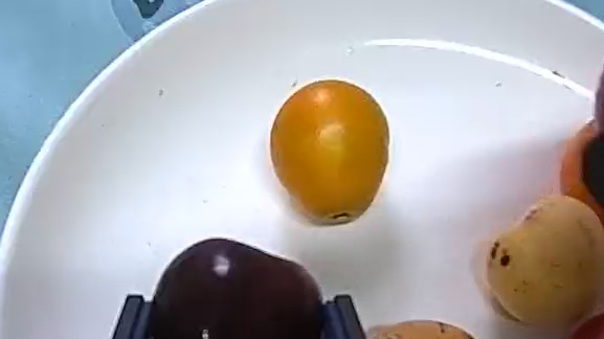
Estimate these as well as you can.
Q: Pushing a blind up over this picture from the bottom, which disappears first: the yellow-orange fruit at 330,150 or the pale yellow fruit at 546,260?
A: The pale yellow fruit
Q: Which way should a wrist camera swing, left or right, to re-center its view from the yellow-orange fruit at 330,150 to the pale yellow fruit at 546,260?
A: Right
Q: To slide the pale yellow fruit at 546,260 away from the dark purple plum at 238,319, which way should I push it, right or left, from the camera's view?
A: Right
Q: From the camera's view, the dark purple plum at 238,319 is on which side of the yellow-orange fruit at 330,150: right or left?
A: Left
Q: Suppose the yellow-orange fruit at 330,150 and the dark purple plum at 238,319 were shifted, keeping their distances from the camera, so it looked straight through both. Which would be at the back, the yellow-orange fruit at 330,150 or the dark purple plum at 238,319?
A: The yellow-orange fruit
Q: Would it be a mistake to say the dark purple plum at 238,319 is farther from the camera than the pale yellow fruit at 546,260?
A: Yes
